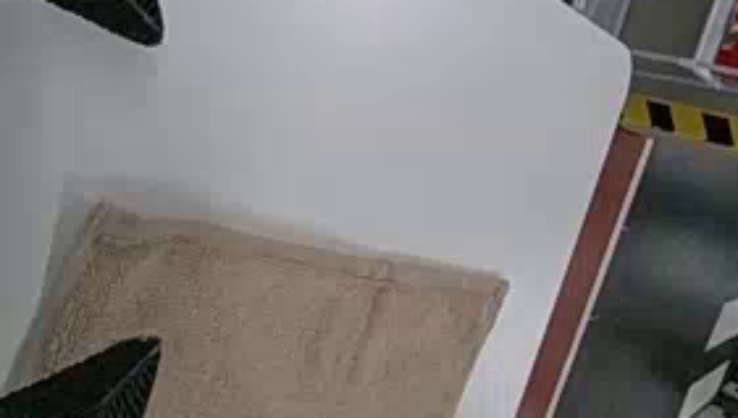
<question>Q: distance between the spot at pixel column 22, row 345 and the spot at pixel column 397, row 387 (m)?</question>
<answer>About 0.250 m, straight-line.</answer>
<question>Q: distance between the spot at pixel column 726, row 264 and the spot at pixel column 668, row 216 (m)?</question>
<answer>About 2.197 m, straight-line.</answer>
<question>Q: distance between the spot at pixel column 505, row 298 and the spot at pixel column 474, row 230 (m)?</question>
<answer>About 0.096 m, straight-line.</answer>
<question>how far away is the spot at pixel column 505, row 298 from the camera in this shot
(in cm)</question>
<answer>It's about 47.2 cm away.</answer>
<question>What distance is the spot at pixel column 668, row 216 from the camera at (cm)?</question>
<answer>346.8 cm, roughly.</answer>
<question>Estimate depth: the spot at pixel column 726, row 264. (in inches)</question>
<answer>Maybe 200.4 in.</answer>
